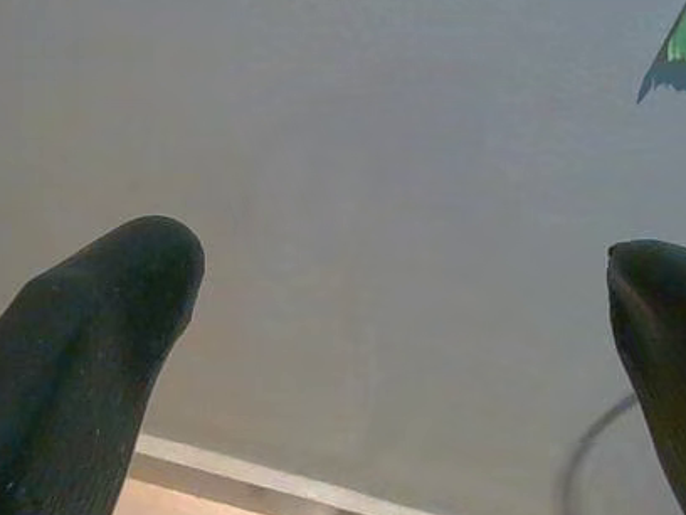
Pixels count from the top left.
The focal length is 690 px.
What is the depth separation between the surface at (83, 330) and the surface at (458, 391), the farther of the two? (Unit: millimeters) Roughly is fine. Digits only. 441
how much further back is the surface at (211, 482) compared to the surface at (130, 53)
(Unit: millimeters) Roughly is fine. Digits only. 388
Quick one: depth of the surface at (631, 206)? (Unit: millimeters) Roughly is fine. Digits only. 331
How much distance separates the camera from the surface at (12, 100)? (Unit: millimeters) Roughly is fine. Digits only. 365
